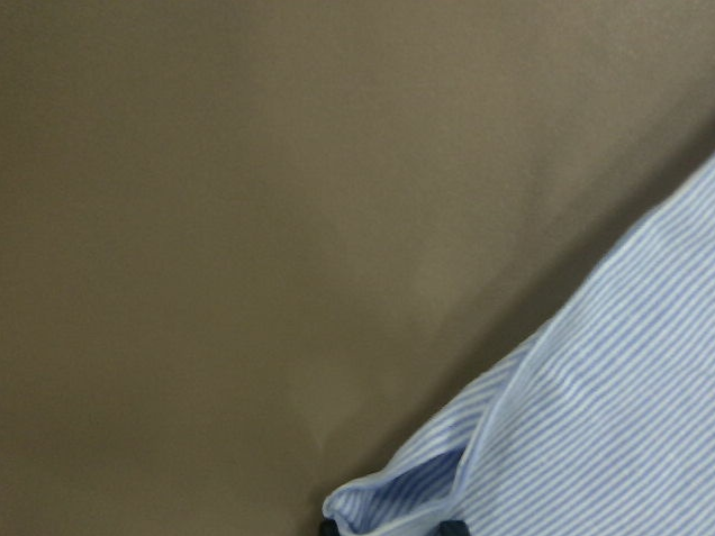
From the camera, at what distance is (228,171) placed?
0.471 ft

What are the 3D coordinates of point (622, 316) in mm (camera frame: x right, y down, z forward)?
(73, 13, 145)

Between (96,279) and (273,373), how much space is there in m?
0.055

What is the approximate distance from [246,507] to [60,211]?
97 millimetres

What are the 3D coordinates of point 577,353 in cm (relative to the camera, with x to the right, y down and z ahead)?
(6.1, 2.4, 14.5)

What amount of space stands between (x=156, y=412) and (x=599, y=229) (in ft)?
0.447

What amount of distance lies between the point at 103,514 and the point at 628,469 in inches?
5.89

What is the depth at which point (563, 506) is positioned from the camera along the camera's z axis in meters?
0.145

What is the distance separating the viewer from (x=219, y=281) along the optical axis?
0.146 metres

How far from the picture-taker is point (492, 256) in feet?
0.488

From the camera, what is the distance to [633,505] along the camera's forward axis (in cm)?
14.4

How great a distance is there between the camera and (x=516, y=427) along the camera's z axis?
14.5 cm

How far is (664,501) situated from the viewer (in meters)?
0.144

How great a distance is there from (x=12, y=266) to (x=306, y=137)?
0.088 m

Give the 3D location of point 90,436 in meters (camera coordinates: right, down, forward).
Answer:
(-0.076, 0.048, 0.148)

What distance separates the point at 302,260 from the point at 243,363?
0.034 meters

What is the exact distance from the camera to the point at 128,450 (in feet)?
0.488

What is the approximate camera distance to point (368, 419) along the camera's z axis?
0.150 metres
